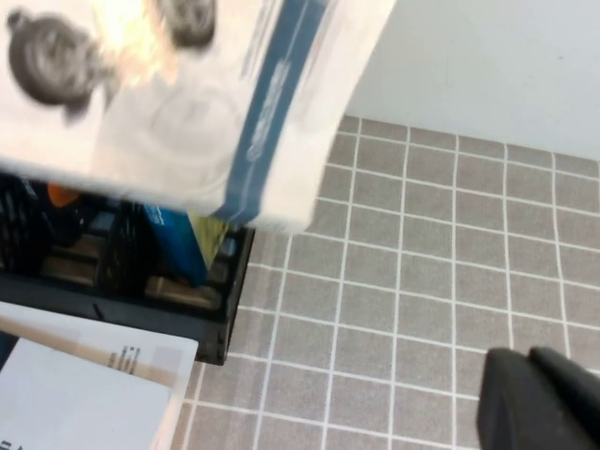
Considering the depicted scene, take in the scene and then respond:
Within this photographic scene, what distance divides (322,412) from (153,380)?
130mm

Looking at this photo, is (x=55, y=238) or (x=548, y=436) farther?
(x=55, y=238)

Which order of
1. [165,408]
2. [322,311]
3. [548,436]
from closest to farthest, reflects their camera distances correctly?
[548,436]
[165,408]
[322,311]

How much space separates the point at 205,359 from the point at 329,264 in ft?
0.436

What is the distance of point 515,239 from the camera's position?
52.6 cm

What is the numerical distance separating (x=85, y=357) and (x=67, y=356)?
0.082ft

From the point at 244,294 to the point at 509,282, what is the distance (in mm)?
234

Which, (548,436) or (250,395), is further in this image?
(250,395)

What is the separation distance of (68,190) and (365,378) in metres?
0.262

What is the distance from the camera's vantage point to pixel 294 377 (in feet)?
1.418

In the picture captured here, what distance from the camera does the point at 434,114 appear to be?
1.832 ft

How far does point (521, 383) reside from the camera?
97 mm

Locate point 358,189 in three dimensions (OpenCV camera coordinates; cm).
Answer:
(5.6, -4.4, 52.8)

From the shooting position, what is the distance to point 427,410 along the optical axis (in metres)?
0.435

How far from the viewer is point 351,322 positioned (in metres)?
0.462

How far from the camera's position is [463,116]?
1.826 feet

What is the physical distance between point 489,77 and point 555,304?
209 mm

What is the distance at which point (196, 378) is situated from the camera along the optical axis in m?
0.421

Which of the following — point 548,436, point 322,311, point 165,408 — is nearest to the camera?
point 548,436

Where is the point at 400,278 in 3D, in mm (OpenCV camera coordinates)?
(88, 36, 488)

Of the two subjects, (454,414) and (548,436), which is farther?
(454,414)

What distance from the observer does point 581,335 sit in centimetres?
48.8

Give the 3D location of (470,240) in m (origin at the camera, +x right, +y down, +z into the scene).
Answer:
(0.156, 0.003, 0.518)
